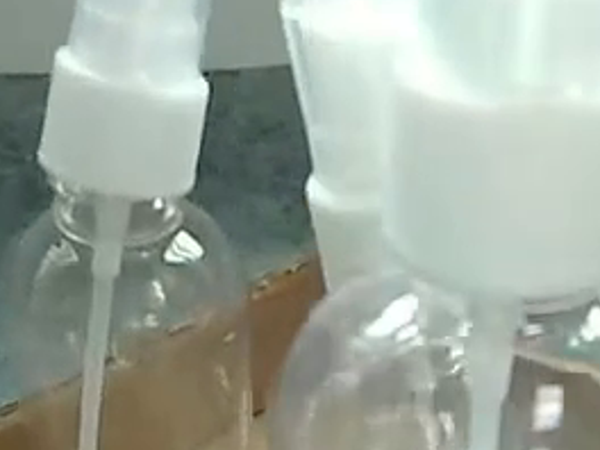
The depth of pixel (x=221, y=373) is 19 cm.
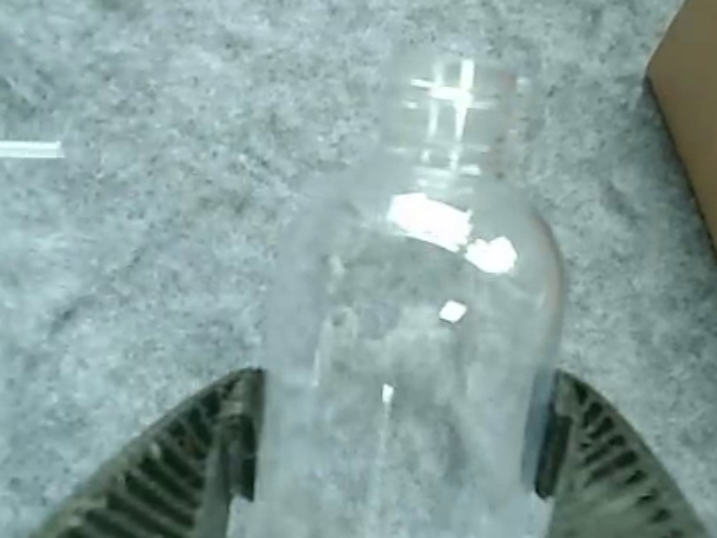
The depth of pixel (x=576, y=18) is 21 cm.
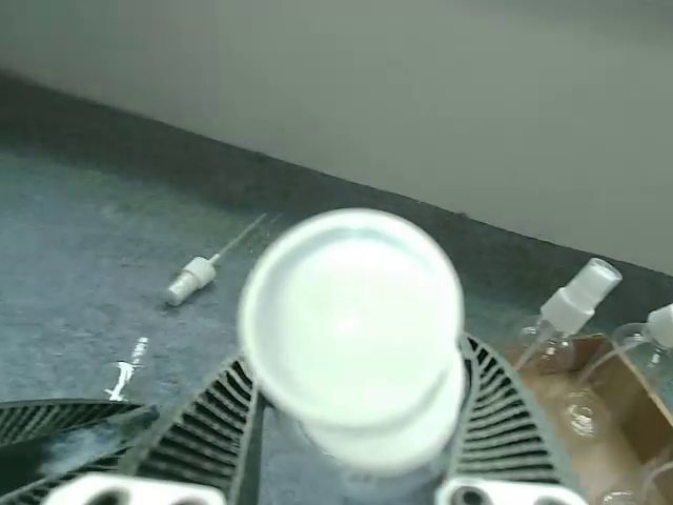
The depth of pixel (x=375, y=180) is 53 cm.
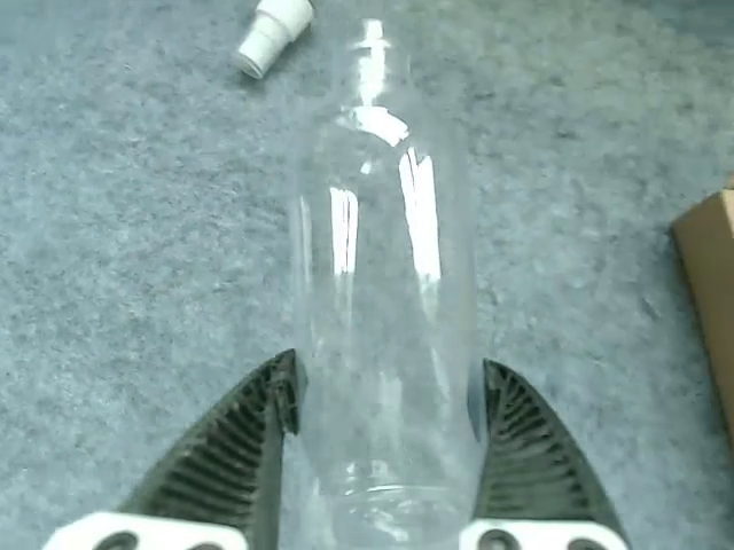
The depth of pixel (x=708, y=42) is 24 cm.
